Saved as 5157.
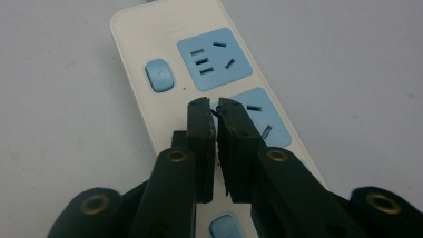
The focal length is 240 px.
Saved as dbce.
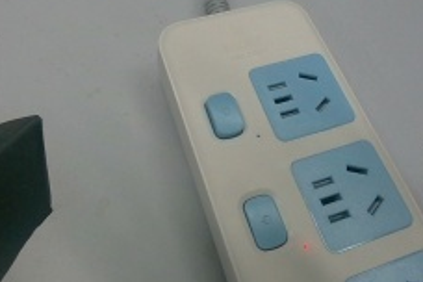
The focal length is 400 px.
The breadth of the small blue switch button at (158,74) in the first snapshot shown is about 1.2 cm.
